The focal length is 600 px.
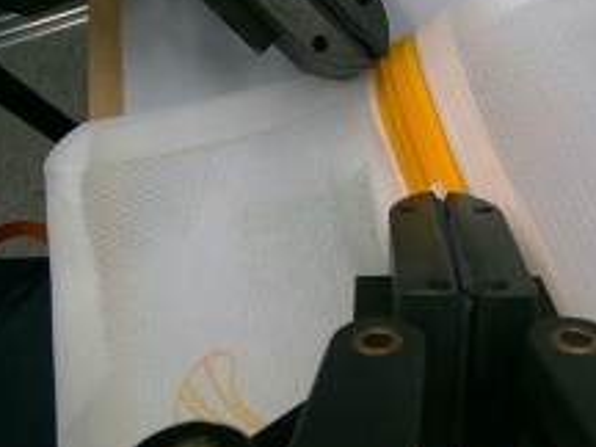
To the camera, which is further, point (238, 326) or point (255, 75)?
point (255, 75)

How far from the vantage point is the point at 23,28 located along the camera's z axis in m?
1.325

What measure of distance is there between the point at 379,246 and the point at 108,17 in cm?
10.4

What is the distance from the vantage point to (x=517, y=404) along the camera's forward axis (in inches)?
2.81

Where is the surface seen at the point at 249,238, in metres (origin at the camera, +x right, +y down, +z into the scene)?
(-0.009, 0.003, 0.128)

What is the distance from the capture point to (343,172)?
128 millimetres

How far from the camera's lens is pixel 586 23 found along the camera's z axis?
12.0cm

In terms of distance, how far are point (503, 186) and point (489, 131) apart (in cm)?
1.3

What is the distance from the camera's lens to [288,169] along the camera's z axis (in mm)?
132

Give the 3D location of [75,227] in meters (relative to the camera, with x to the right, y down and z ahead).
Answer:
(-0.049, 0.001, 0.143)

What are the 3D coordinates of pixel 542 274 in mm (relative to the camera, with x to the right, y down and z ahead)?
(44, 9, 103)

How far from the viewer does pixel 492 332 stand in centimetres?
7.0

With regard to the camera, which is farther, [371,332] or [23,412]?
[23,412]

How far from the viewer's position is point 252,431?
0.111m

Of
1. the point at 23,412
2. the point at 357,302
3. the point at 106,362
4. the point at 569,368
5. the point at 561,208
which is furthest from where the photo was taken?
the point at 23,412

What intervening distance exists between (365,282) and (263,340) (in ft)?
0.129

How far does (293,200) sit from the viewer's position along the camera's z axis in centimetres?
12.9

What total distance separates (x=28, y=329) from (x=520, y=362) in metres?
0.175

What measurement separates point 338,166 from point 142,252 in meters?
0.046

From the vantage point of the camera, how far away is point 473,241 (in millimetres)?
80

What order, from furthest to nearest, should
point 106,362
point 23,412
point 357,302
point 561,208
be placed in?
point 23,412 → point 106,362 → point 561,208 → point 357,302

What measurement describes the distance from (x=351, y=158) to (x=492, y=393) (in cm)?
6.7

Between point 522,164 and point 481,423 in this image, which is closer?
point 481,423
